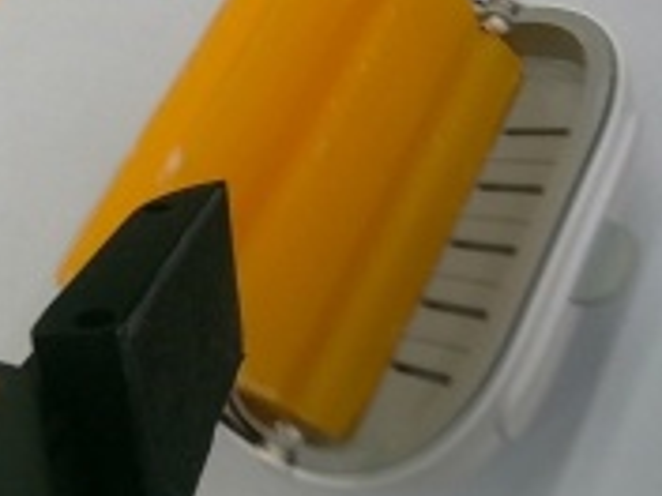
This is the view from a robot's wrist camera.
Looking through the camera, the surface at (441,39) is about two hundred three millimetres away.
In the real scene, the surface at (441,39) and the orange lid @ (332,137) are separated by forty millimetres, point to point.
The surface at (276,340) and the white case @ (558,249) sit about sixty-eight millimetres from each other.
The camera sees the surface at (415,373) at a depth of one hundred eighty-four millimetres.
The distance from the camera to the orange lid @ (332,137) is one hundred eighty-nine millimetres.
